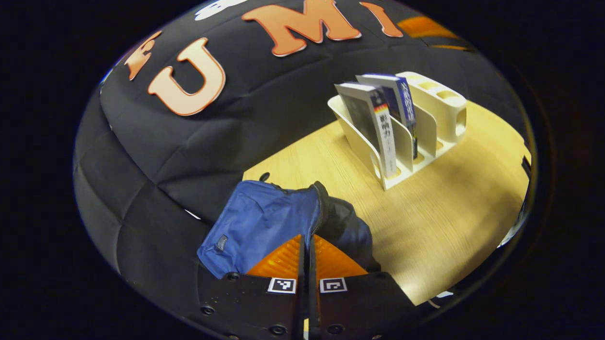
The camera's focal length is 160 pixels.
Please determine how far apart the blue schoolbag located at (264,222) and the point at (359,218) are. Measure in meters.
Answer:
0.22 meters
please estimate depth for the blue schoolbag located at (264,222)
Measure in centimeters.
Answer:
34 centimeters
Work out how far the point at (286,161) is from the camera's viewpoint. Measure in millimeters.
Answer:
653 millimeters
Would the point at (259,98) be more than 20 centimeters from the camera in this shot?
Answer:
Yes
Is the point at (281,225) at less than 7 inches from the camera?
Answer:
No
